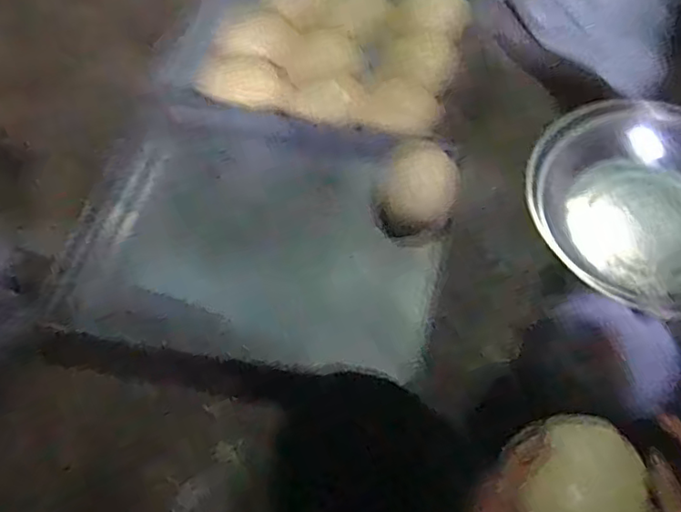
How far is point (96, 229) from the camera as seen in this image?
0.95 m

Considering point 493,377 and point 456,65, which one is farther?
point 456,65

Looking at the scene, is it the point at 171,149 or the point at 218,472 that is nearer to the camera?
the point at 218,472

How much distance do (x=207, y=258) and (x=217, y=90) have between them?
0.31 meters

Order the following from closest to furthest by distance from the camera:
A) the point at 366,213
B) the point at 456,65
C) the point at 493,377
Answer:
the point at 493,377, the point at 366,213, the point at 456,65

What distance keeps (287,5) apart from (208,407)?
0.77 metres

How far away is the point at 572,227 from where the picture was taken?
643 mm

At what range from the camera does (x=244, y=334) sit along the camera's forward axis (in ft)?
2.90

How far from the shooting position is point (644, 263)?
0.59 metres

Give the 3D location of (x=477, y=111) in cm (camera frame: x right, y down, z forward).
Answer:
(24.2, -25.6, 105.6)

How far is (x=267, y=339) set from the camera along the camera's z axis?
87.5cm

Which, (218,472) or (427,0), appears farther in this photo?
(427,0)

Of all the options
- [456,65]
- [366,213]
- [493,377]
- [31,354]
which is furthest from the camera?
[456,65]

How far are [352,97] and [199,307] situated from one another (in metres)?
0.42

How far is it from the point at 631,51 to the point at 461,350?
62.3 cm

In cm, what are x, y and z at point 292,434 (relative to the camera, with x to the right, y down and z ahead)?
(-5.6, 21.9, 78.7)

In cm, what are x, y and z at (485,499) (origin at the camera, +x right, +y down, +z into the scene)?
(11.3, 18.8, 47.3)

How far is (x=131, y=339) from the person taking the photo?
2.902ft

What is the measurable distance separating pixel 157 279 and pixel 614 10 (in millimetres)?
843

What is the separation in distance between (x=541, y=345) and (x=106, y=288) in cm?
60.2

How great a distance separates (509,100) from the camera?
3.360ft

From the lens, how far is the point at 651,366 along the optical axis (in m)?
0.66

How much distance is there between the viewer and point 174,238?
956 millimetres
